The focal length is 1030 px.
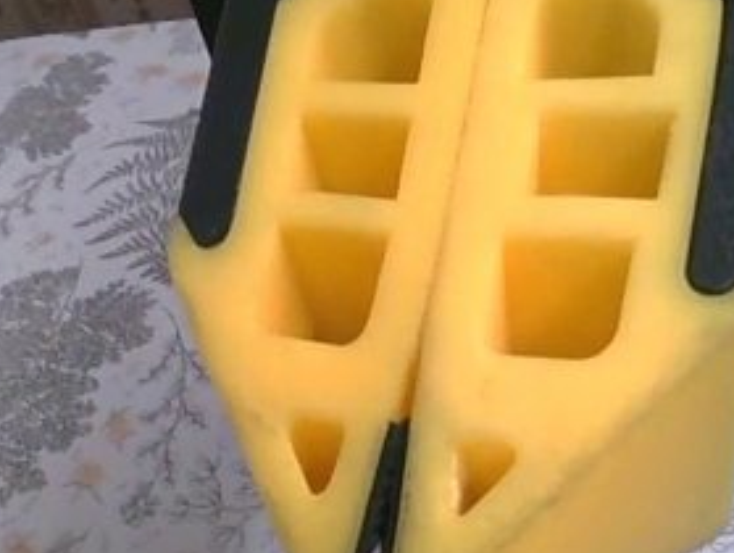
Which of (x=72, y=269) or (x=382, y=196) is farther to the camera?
(x=72, y=269)

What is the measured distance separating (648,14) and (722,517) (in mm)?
47

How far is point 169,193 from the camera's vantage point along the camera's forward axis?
0.586 meters

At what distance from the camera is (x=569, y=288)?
8.7 centimetres

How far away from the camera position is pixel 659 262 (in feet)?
0.269

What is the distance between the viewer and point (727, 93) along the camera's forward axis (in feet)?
0.282

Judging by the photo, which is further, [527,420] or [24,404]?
[24,404]

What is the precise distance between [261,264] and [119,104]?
0.604 meters

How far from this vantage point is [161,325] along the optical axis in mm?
507

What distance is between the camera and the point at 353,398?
0.276ft

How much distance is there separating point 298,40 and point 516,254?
1.19 inches

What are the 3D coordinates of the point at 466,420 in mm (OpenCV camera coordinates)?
(8, 11, 81)

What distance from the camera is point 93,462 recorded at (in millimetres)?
449

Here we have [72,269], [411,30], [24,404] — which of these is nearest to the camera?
[411,30]

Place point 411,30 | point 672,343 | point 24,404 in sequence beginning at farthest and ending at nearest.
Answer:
1. point 24,404
2. point 411,30
3. point 672,343

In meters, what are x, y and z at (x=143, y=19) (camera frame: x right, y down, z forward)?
(-0.176, -0.200, 0.806)

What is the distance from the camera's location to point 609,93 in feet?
0.291

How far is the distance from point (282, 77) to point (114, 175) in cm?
53.3

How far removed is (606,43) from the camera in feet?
0.316

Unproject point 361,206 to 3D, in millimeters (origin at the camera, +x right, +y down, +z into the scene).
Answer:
(-1, -6, 90)

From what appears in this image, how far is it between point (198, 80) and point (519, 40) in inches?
23.42

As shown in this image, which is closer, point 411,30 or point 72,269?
point 411,30

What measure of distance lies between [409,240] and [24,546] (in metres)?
0.385
